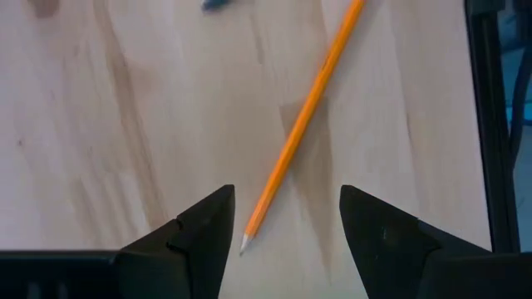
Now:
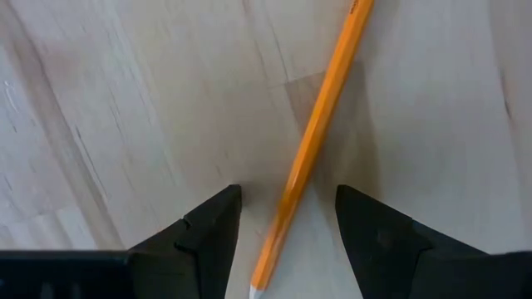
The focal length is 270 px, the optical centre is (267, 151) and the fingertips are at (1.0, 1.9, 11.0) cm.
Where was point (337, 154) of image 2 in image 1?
[307, 155]
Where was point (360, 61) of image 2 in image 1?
[325, 97]
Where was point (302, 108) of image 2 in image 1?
[288, 123]
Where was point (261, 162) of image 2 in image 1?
[258, 153]
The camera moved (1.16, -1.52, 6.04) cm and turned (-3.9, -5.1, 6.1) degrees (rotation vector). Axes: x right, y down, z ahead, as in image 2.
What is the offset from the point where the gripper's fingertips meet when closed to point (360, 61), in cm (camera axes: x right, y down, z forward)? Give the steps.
Match in image 1: (325, 97)
Lens distortion: small, but the point shifts too little to triangulate reliably
Depth ~ 10.2 cm
Right of the camera = (x - centre x) * depth / focal length = (360 - 267) * 10.2 / 270 = 3.5 cm
Down from the camera = (y - centre y) * depth / focal length = (61 - 151) * 10.2 / 270 = -3.4 cm
From the fingertips = (right, down, depth) - fingertips = (3.5, -3.4, 10.2) - (1.0, 1.9, 11.0) = (2.5, -5.3, -0.8) cm
Is that point where the fingertips would close? no
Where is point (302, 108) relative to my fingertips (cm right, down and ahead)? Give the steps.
Match in image 1: (288, 123)
Lens distortion: small
Corrected for the turn = (288, 123) rotated by (3.9, 5.1, -6.1) degrees = (309, 100)
Disparity in y = 100 - 108 = -8 px, too small to triangulate
Depth ~ 10.4 cm
Right of the camera = (x - centre x) * depth / focal length = (302 - 267) * 10.4 / 270 = 1.3 cm
Down from the camera = (y - centre y) * depth / focal length = (108 - 151) * 10.4 / 270 = -1.7 cm
From the fingertips = (right, down, depth) - fingertips = (1.3, -1.7, 10.4) - (1.0, 1.9, 11.0) = (0.3, -3.6, -0.6) cm
Is that point where the fingertips would close? no
